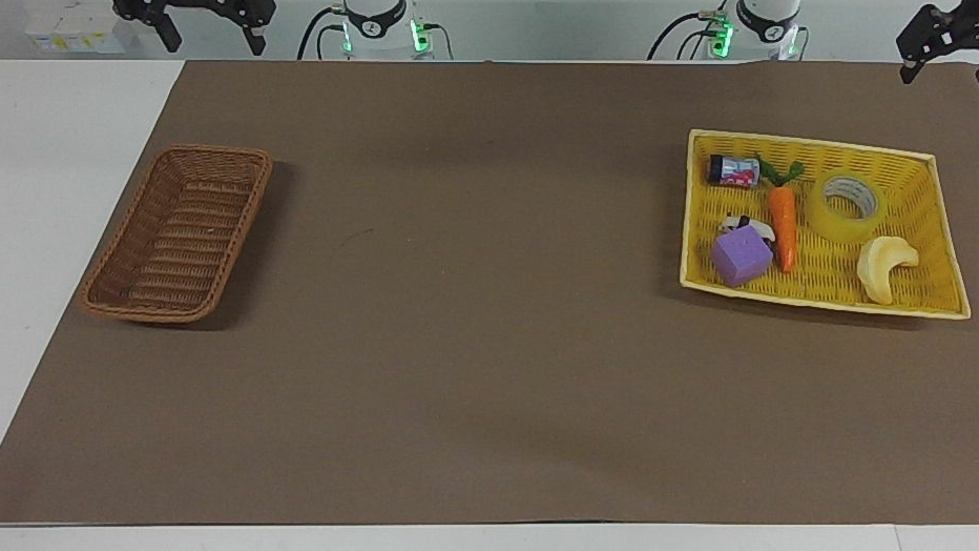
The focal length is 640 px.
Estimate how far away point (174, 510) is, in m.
0.782
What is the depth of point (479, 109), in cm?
117.4
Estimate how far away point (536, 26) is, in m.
1.986
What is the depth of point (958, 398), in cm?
87.6
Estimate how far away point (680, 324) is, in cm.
93.3
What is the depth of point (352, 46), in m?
1.368
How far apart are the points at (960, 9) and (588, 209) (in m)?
0.574
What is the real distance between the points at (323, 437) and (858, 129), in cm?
99.1
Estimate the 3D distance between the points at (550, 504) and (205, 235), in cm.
65.4
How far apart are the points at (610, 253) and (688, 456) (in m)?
0.310
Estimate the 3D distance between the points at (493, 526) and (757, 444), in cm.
35.1
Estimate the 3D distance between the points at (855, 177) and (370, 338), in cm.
78.3
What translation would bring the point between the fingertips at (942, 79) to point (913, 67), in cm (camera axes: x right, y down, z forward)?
-5.0, -0.9, -2.7
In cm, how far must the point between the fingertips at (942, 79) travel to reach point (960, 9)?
11.3
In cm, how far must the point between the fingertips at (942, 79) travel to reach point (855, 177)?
28.7
